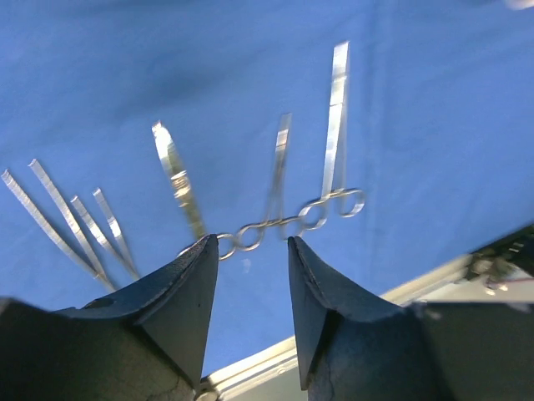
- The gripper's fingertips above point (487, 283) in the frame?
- Yep.
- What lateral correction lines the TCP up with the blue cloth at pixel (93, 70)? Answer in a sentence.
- It's 0.093 metres to the left.
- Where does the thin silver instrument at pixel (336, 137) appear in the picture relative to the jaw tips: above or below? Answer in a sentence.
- The thin silver instrument at pixel (336, 137) appears above the jaw tips in the picture.
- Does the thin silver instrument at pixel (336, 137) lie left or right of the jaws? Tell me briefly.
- Hmm, right.
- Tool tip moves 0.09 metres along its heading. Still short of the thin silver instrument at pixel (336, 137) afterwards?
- Yep.
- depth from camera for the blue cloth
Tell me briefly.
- 0.183 metres or so.
